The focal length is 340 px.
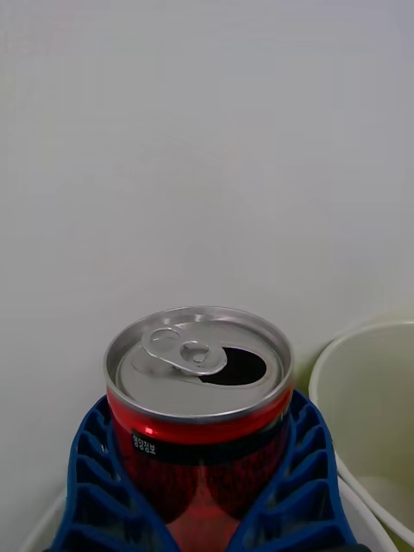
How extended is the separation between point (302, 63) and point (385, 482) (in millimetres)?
417

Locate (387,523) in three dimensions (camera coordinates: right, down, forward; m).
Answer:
(0.100, 0.135, 0.185)

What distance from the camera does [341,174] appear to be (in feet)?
0.750

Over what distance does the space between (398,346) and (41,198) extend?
330 mm

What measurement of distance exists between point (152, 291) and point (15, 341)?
74 millimetres

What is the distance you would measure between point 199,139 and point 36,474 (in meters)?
0.220

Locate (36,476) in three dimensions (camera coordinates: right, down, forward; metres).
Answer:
(-0.104, 0.122, 0.206)

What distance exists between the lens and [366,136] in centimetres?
22.6

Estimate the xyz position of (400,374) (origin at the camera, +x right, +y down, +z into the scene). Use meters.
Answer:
(0.196, 0.097, 0.338)

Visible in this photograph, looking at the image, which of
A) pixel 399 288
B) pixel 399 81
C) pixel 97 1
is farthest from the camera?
pixel 399 288

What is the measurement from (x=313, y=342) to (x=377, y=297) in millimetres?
76

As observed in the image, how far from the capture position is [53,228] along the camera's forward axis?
163mm

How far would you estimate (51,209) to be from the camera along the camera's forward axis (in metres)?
0.161

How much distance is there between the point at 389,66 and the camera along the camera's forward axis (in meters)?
0.212

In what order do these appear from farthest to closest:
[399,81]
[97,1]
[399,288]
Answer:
[399,288], [399,81], [97,1]

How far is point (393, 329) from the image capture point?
1.056 feet

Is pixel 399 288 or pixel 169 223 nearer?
pixel 169 223

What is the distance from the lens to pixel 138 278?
0.621 ft

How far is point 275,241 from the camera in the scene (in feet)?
0.736

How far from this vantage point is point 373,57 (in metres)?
0.205

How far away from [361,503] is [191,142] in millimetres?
224

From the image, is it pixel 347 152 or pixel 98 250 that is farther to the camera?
pixel 347 152

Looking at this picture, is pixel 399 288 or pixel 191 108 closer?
pixel 191 108
